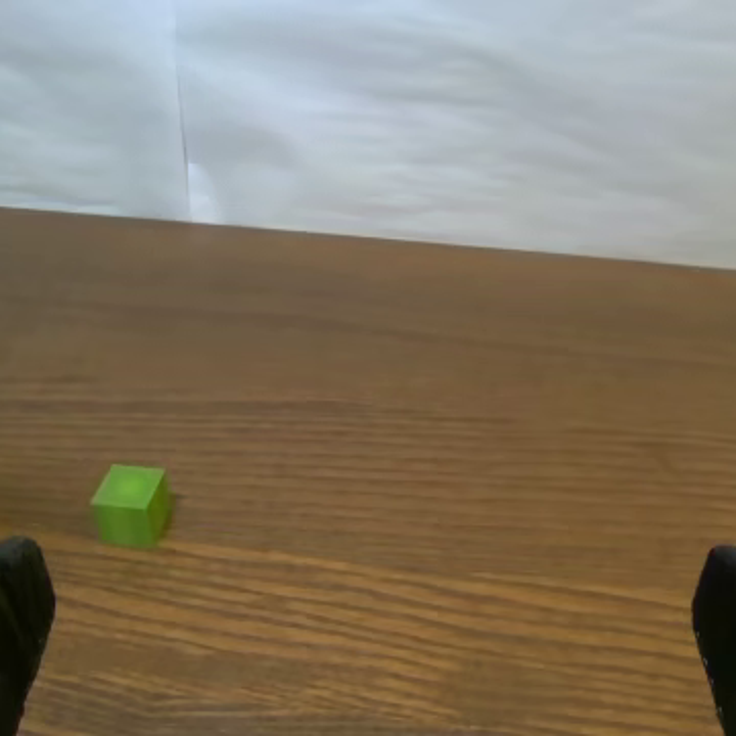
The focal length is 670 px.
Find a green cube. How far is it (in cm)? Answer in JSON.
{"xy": [131, 506], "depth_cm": 30.6}
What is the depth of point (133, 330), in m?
0.477
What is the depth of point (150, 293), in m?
0.521
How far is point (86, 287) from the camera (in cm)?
52.5
